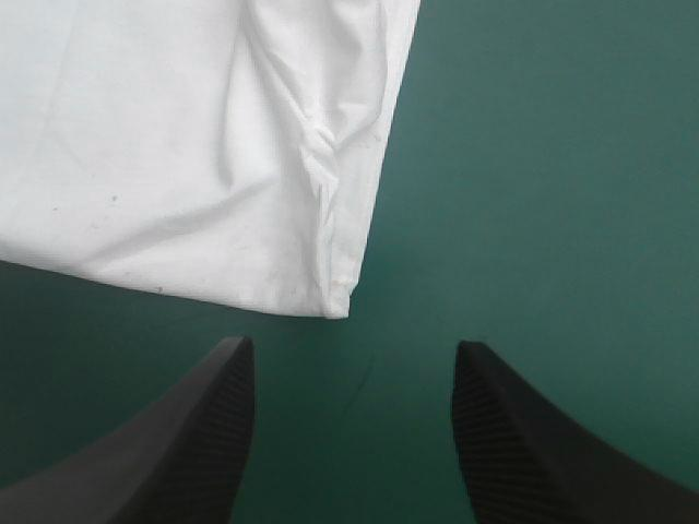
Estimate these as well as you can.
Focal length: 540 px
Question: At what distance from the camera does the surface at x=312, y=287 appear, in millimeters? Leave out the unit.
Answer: 262

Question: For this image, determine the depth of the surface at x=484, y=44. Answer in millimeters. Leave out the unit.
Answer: 264

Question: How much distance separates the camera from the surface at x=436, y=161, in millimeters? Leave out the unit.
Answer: 266

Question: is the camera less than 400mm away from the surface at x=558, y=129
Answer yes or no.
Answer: Yes.

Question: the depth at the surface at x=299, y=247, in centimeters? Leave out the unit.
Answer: 26.3

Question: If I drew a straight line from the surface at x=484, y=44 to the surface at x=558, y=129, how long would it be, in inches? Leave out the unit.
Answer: 2.2

